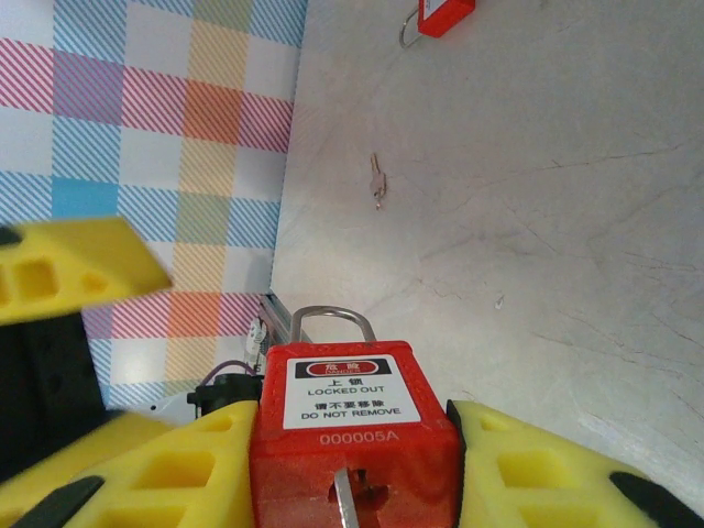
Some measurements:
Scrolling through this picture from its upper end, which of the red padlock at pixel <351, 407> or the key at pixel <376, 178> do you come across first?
the key
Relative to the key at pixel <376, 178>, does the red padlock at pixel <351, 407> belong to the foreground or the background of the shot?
the foreground
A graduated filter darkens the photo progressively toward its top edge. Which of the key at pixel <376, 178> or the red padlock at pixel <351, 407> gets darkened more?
the key
